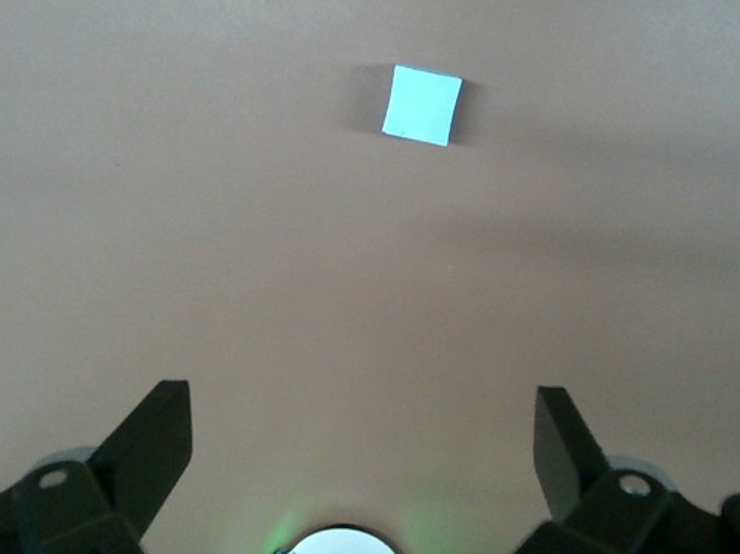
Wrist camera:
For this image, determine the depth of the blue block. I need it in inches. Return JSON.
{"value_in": 19.9}
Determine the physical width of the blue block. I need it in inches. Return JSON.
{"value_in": 2.2}
